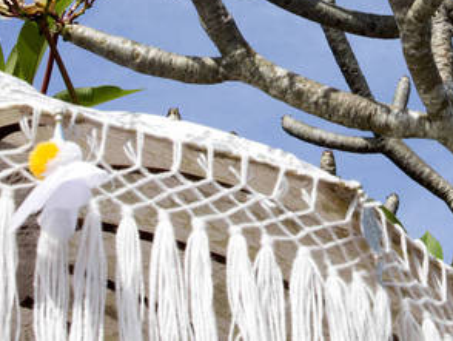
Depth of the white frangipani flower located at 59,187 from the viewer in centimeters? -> 129 cm
